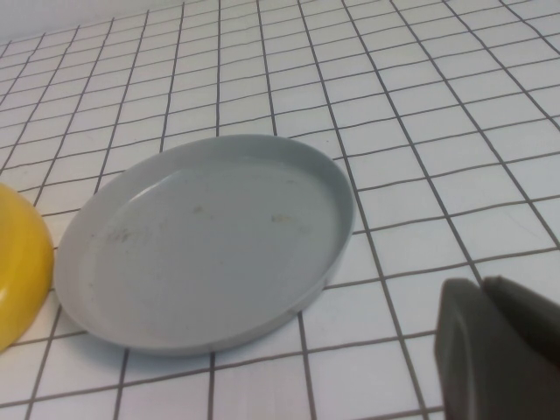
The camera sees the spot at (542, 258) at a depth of 28.6 centimetres.
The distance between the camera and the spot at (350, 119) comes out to 42.8 centimetres.
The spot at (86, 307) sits 31.6 centimetres from the camera.
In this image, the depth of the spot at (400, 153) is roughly 38.2 centimetres.
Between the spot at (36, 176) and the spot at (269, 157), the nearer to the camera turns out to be the spot at (269, 157).
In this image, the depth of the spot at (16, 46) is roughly 72.4 centimetres.
